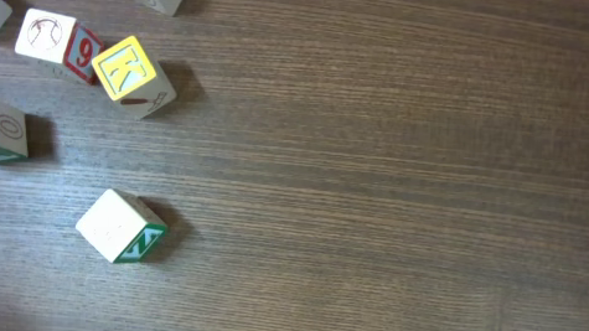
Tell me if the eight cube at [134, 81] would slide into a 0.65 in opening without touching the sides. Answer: no
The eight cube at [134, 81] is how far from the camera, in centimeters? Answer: 22.7
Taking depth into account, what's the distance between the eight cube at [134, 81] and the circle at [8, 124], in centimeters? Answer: 8.8
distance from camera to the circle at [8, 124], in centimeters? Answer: 24.1
